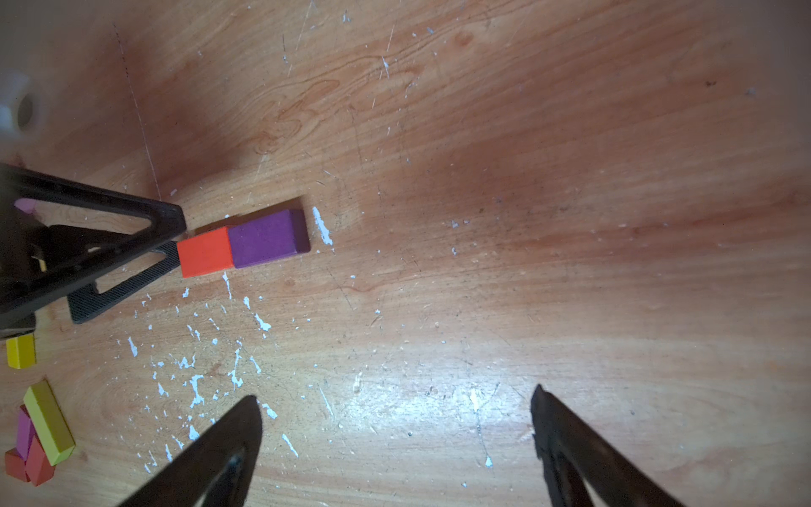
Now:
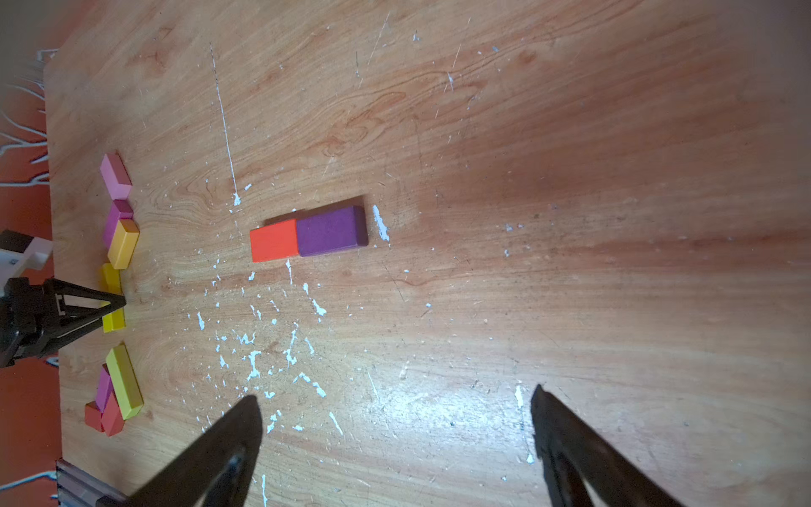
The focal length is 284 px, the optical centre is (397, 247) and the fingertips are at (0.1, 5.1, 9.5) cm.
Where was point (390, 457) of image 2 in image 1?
[349, 475]
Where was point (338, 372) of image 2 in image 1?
[288, 391]
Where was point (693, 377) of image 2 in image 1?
[637, 366]
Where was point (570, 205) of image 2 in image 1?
[513, 198]
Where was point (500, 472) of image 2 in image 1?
[460, 479]
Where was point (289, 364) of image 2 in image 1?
[235, 386]
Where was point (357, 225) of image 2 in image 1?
[296, 230]
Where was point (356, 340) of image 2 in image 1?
[305, 354]
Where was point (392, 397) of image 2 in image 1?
[347, 412]
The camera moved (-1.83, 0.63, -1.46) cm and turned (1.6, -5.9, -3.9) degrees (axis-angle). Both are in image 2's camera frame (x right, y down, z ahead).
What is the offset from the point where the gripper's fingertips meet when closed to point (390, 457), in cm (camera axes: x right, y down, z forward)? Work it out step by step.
In image 1: (349, 475)
Lens distortion: small
Without the rotation = (349, 475) rotated by (-1.6, 5.9, 3.9) degrees = (362, 482)
Shift in x = 362 - 390 = -28 px
Pixels from centre = 362 - 397 = -35 px
Depth = (focal length * move right - pixels from centre * move ahead) / shift = (284 * (-1.83) - (-35) * (-1.46)) / (-28) = (-519.72 - 51.1) / (-28) = -570.82 / (-28) = 20.4 cm
Right of the camera ≈ -0.5 cm
Down from the camera ≈ 14.0 cm
From the fingertips = (right, down, depth) - fingertips = (-0.5, 14.0, 20.4) - (0.1, 5.1, 9.5) = (-0.6, 8.9, 10.9) cm
Between the fingers? no
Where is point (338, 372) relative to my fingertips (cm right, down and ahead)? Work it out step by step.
In image 1: (288, 391)
Lens distortion: small
Without the rotation = (288, 391) rotated by (-1.6, 5.9, 3.9) degrees = (310, 389)
Shift in x = 310 - 338 = -28 px
Pixels from centre = 310 - 397 = -87 px
Depth = (focal length * move right - pixels from centre * move ahead) / shift = (284 * (-1.83) - (-87) * (-1.46)) / (-28) = (-519.72 - 127.02) / (-28) = -646.74 / (-28) = 23.1 cm
Right of the camera ≈ -4.8 cm
Down from the camera ≈ 9.5 cm
From the fingertips = (right, down, depth) - fingertips = (-4.8, 9.5, 23.1) - (0.1, 5.1, 9.5) = (-4.9, 4.4, 13.6) cm
Between the fingers? no
